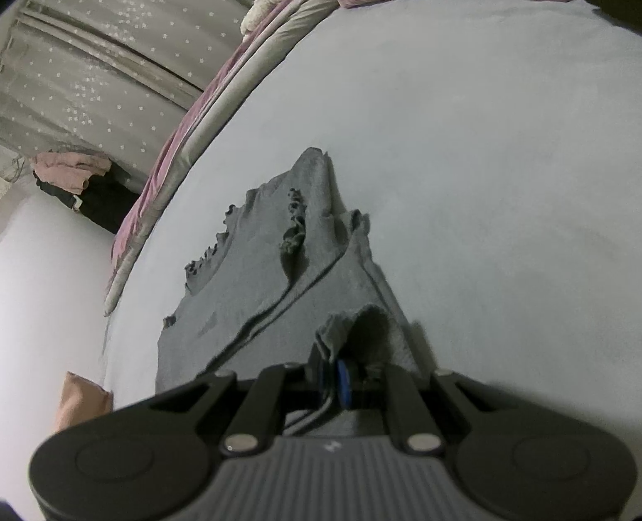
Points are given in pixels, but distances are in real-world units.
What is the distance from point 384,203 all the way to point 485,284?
96mm

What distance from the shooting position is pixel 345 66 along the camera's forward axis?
0.365 m

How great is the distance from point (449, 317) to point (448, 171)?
3.64 inches

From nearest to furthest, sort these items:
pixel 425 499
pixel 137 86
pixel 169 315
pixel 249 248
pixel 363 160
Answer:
pixel 425 499
pixel 363 160
pixel 249 248
pixel 169 315
pixel 137 86

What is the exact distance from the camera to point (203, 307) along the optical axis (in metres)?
0.354

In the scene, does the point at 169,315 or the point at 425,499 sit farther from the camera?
the point at 169,315

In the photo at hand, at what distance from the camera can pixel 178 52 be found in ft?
5.401

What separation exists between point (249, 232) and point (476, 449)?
31.5 centimetres

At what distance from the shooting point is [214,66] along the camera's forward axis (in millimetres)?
1796

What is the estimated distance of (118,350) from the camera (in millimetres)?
821

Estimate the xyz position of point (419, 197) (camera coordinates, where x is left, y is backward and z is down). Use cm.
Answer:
(-6.1, -18.6, -4.0)

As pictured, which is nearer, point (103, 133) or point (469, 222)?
point (469, 222)

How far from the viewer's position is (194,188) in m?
0.724

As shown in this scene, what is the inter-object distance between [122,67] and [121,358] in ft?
6.824

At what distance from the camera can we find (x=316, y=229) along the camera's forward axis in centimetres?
22.3

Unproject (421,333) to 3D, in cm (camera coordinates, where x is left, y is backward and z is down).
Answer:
(-5.1, -14.9, 3.7)

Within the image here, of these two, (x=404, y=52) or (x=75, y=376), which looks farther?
(x=75, y=376)

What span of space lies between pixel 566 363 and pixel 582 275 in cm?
3.9

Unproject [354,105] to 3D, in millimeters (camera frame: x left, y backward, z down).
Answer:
(-34, -296, -164)

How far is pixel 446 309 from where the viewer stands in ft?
0.472

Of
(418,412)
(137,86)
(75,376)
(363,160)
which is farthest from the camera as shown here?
(137,86)

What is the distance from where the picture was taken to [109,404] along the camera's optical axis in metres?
0.677

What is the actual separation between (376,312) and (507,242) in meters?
0.076
